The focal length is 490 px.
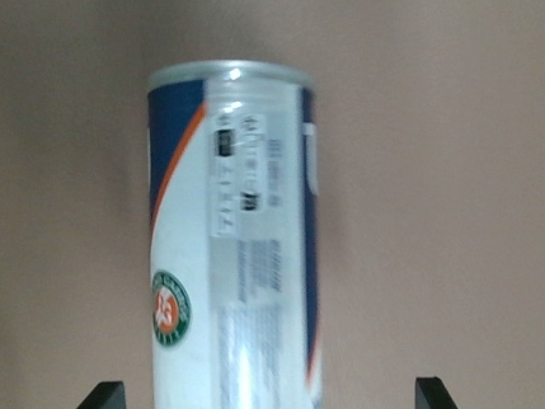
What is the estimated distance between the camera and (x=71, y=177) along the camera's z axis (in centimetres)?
25.7

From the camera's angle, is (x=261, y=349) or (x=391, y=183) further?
(x=391, y=183)

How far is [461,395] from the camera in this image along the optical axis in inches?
10.52

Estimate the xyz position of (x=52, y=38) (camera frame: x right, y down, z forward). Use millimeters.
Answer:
(-112, -85, 258)

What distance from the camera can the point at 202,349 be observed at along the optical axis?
0.564 ft

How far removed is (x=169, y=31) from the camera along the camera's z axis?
10.30 inches

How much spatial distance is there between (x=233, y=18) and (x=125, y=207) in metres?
0.12

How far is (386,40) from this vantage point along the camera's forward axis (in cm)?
26.9

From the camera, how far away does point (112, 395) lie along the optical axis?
142 millimetres

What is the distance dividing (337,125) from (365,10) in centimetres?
6.6

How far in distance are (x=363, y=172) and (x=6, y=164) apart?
7.24 inches

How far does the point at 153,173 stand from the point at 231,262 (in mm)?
46

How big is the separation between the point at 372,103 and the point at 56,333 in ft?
0.67

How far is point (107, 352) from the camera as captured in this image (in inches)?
10.15

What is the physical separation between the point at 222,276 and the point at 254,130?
0.05m

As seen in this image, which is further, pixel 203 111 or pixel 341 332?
pixel 341 332

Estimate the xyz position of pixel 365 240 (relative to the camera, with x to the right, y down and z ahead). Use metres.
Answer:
(0.051, 0.020, 0.266)

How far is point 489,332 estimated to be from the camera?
27.0 centimetres

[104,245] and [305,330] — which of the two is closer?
[305,330]

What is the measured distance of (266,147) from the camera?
0.18 m

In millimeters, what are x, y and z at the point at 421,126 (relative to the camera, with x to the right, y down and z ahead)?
(83, -43, 269)
